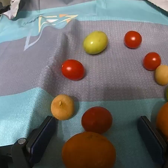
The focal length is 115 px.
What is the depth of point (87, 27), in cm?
19.5
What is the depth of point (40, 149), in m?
0.071
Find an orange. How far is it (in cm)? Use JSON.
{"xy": [88, 155], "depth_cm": 6.6}
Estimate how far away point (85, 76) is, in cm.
14.9
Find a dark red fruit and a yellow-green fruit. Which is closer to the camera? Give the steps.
Dark red fruit: pixel (96, 119), depth ≈ 9.6 cm
Yellow-green fruit: pixel (95, 42), depth ≈ 15.3 cm
Comparison: 9.6 < 15.3
Closer to the camera: dark red fruit
